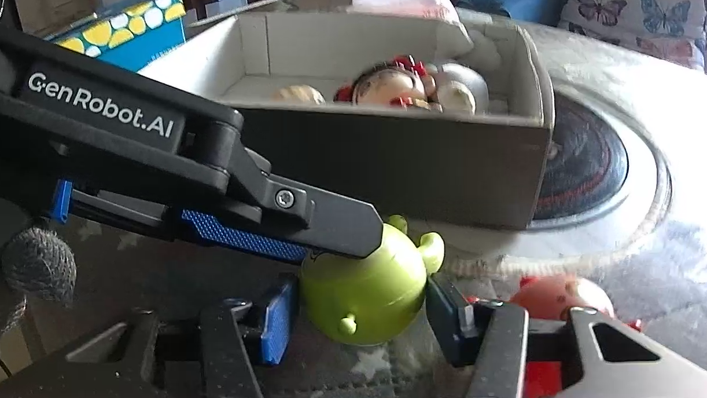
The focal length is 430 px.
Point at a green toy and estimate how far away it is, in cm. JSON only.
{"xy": [368, 289], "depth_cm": 12.7}
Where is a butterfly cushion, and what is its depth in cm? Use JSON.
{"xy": [640, 8], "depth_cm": 124.1}
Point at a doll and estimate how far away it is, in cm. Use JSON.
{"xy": [391, 87], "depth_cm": 28.4}
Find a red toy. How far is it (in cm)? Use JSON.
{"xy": [565, 295], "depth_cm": 14.0}
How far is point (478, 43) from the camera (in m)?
0.354
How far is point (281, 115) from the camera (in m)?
0.232
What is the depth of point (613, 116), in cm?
35.7
